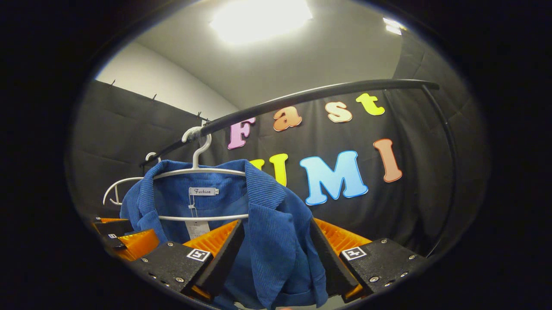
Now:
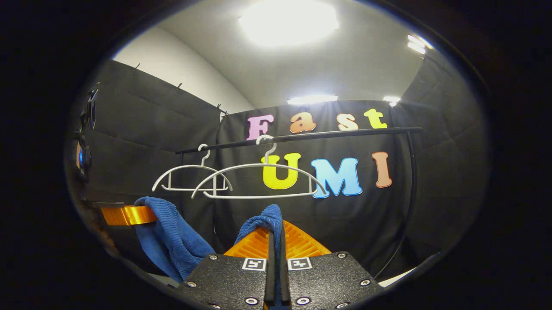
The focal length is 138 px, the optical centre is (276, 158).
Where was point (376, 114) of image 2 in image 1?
[369, 98]
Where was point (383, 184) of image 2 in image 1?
[392, 178]
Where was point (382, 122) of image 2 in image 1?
[378, 105]
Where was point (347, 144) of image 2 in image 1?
[341, 135]
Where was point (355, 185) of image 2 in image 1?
[358, 184]
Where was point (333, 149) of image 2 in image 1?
[325, 143]
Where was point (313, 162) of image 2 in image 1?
[302, 162]
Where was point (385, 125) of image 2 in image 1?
[382, 109]
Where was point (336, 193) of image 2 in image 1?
[336, 197]
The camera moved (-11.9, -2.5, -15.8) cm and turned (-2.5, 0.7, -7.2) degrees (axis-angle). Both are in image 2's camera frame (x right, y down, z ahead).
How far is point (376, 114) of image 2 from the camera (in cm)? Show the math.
Match in image 1: (369, 98)
Lens distortion: too large to triangulate
Depth ≈ 95.2 cm
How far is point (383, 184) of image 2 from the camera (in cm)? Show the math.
Match in image 1: (392, 178)
Lens distortion: too large to triangulate
Depth ≈ 74.1 cm
